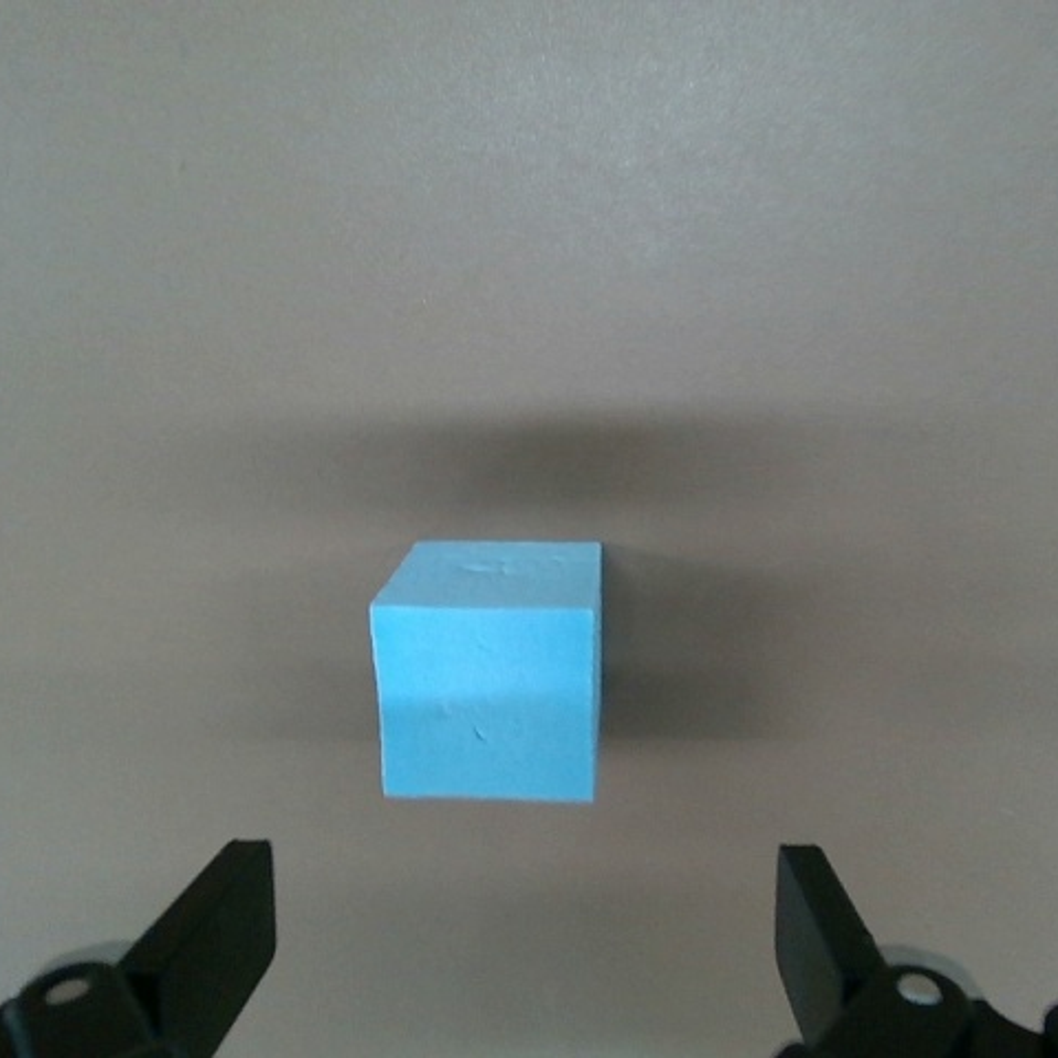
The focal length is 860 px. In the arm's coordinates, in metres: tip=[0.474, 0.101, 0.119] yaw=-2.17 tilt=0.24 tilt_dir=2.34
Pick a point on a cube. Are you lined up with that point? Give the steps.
Cube: pixel (488, 671)
Where the gripper would land: (553, 703)
Error right in the picture ≈ -0.017 m
Error up in the picture ≈ 0.009 m
Picture right, in the arm's axes = (cos(yaw), sin(yaw)) = (cos(-2.17), sin(-2.17)) = (-0.564, -0.826)
Picture up, in the arm's axes = (-sin(yaw), cos(yaw)) = (0.826, -0.564)
Move = error right × picture right + error up × picture up = -0.017 × (-0.564, -0.826) + 0.009 × (0.826, -0.564) = (0.017, 0.009) m
New position = tip + move = (0.474, 0.101) + (0.017, 0.009) = (0.491, 0.110) m
Length of the move = √(0.017² + 0.009²) = 0.019 m
Lined up (within 0.02 m)? 0.019 < 0.02, so yes
